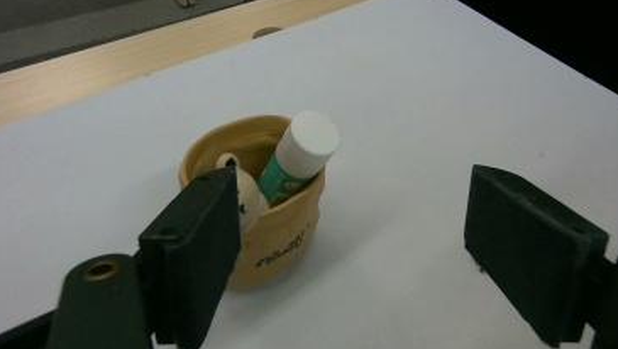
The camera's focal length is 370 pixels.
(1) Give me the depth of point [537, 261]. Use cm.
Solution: ~7.3 cm.
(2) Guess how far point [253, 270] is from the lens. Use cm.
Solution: ~21.1 cm.
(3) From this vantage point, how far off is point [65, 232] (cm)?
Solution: ~24.7 cm.
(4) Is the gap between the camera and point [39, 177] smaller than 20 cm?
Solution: No.
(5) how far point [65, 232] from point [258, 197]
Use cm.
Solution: ~16.0 cm.
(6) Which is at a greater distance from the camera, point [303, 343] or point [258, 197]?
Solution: Point [303, 343].
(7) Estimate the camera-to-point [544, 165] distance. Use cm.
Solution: ~31.5 cm.
